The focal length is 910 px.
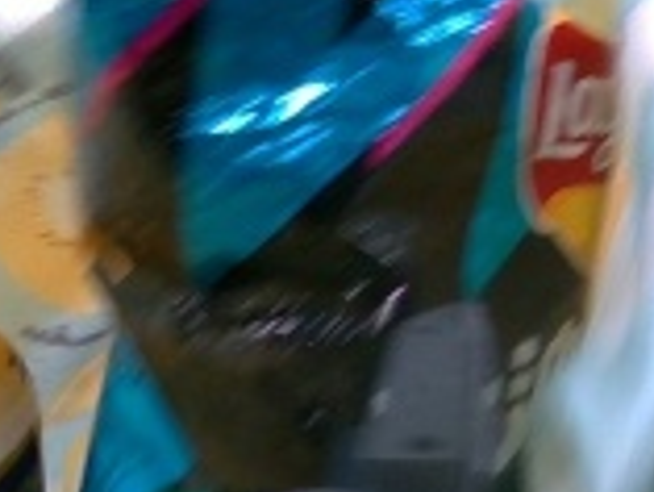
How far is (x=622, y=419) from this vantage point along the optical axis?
95mm

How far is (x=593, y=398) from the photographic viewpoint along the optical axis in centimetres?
10.1

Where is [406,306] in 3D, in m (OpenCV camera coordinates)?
(0.013, 0.009, 0.139)

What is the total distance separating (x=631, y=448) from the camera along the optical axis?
0.09 metres

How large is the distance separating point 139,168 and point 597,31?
0.06 m

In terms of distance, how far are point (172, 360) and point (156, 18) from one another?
6.5cm

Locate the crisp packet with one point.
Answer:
(297,114)

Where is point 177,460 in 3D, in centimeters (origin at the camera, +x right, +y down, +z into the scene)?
(-2.5, 3.7, 15.9)

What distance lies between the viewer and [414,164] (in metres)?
0.13

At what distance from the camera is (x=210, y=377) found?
15.2 centimetres

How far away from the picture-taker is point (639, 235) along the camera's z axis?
0.337 ft

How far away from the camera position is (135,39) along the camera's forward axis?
10.7cm

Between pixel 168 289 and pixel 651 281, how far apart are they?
3.14 inches

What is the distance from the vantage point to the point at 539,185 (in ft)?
0.43

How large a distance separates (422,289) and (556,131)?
31mm
